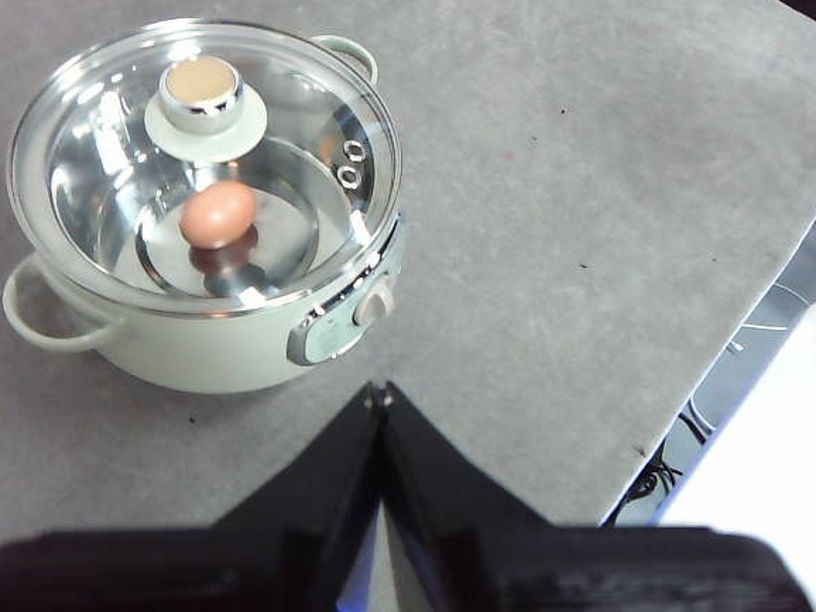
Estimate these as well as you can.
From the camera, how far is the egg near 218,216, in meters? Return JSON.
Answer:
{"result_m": 0.456}
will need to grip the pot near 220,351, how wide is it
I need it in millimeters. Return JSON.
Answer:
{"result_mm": 231}
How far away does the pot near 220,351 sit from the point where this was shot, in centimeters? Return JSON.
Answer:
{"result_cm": 38.7}
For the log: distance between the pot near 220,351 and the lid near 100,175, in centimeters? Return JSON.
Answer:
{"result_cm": 15.7}
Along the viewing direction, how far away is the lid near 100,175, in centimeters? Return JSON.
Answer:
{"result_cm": 44.0}
